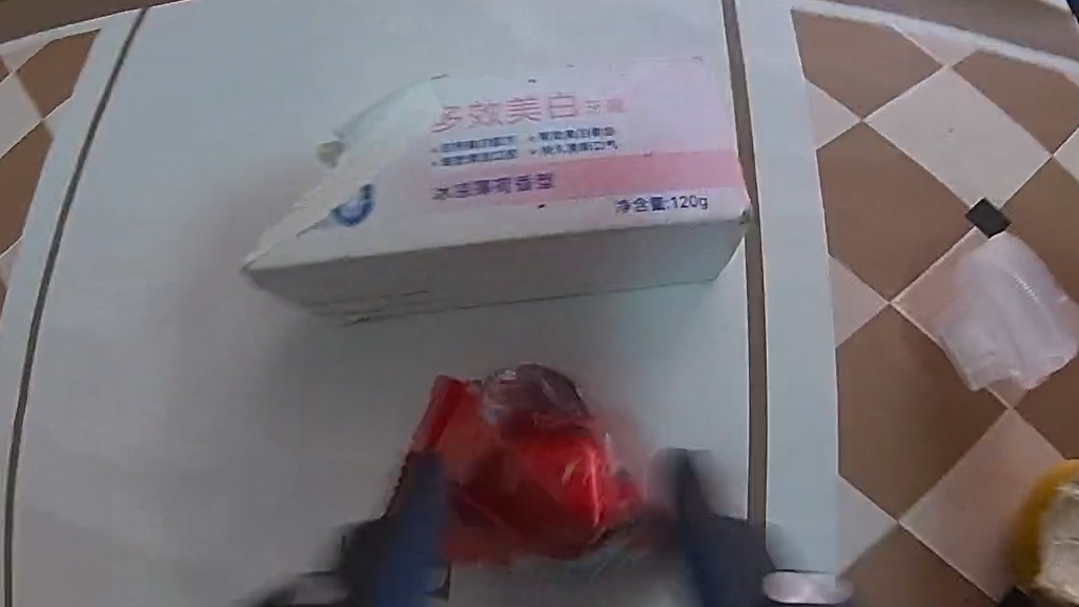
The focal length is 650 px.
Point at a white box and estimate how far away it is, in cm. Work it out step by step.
Pixel: (551, 180)
Endpoints: (293, 210), (740, 160)
Size in pixels = √((740 - 293)² + (210 - 160)²) = 450 px
Real size ≈ 10.1 cm
Depth = focal length × real size / size in pixels = 650 × 10.1 / 450 = 14.6 cm
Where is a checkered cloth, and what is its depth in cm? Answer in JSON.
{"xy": [943, 142], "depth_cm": 18.0}
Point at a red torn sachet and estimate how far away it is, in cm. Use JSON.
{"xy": [540, 484], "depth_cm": 11.2}
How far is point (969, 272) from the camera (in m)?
0.166
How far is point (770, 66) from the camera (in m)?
0.188
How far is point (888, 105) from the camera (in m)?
0.184
